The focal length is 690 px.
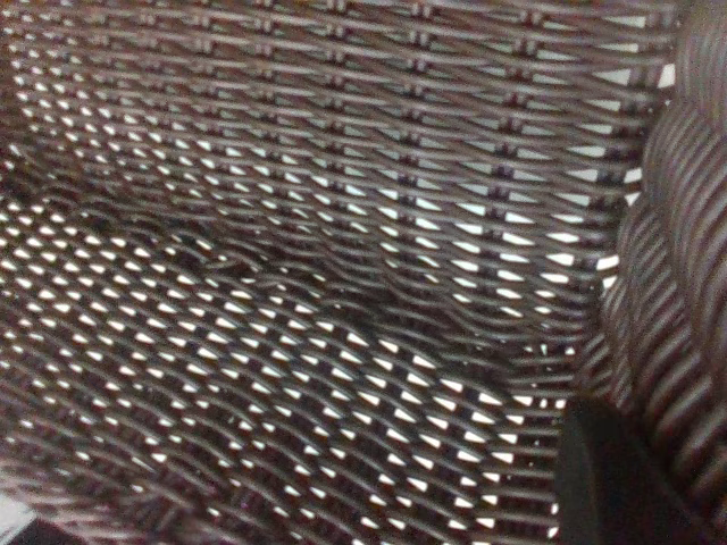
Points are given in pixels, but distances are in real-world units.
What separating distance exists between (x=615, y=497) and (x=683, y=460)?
1.14 inches

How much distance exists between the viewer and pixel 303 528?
17.5cm

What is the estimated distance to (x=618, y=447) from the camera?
105 mm

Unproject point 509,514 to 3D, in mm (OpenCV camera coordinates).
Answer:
(36, 56, 164)

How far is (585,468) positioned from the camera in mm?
104

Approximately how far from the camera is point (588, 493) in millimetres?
99

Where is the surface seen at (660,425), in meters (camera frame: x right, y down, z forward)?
(0.052, 0.025, 0.120)

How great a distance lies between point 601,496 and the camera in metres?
0.093

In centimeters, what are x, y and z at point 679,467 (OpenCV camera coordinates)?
(5.4, 3.2, 11.6)

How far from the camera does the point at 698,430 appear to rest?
0.112 metres

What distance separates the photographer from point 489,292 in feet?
0.680

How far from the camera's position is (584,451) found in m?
0.107

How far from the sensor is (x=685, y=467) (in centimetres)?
11.6
